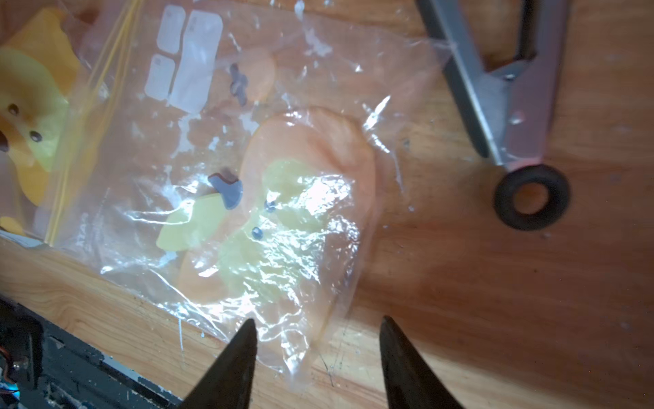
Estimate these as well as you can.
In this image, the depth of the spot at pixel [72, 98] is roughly 16.3 cm.
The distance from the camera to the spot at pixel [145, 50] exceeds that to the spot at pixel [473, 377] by 5.3 cm.
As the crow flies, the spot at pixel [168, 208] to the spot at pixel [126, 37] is 12.1 cm.
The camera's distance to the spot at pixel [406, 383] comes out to 7.3 cm.
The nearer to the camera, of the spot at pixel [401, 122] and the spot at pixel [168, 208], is the spot at pixel [401, 122].
